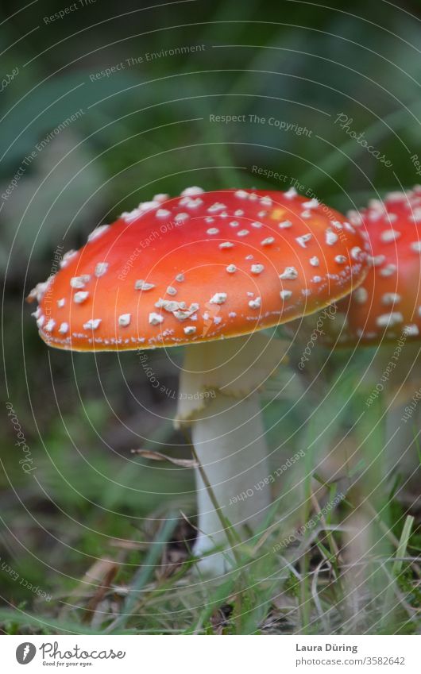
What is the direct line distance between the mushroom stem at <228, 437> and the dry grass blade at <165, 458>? That's roughly 3.0cm.
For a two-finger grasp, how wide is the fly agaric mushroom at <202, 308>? I'd say 12.5cm.
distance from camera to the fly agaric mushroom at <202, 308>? It's about 31.0cm away.
